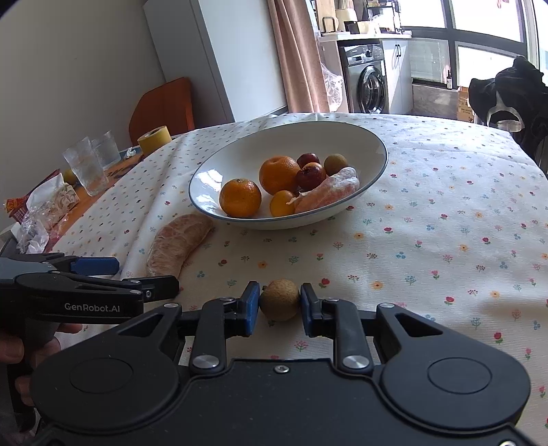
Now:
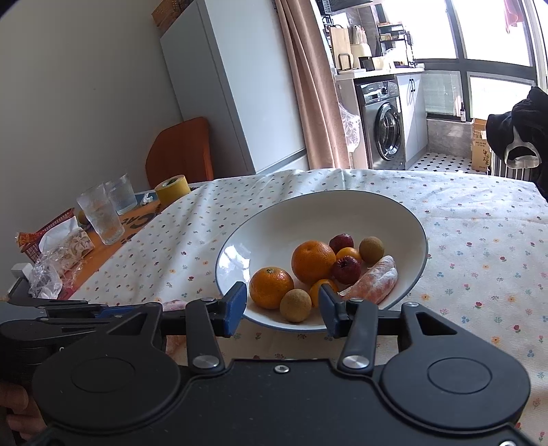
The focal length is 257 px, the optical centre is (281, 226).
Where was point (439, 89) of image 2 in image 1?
[426, 56]
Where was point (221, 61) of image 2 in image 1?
[204, 22]
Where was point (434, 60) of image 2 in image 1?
[422, 28]
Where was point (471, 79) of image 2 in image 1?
[459, 49]
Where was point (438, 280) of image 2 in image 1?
[402, 194]
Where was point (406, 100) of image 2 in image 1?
[391, 64]
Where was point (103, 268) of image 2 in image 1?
[87, 213]
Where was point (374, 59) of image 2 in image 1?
[359, 23]
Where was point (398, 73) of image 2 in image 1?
[384, 38]
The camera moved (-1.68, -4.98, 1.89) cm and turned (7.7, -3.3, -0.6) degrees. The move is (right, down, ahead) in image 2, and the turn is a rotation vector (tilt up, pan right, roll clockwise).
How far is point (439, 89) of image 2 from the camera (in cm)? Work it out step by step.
In image 1: (426, 56)
Lens distortion: too large to triangulate
Estimated depth ≈ 196.9 cm
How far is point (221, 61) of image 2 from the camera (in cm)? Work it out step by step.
In image 1: (204, 22)
Lens distortion: too large to triangulate
Estimated depth ≈ 81.9 cm
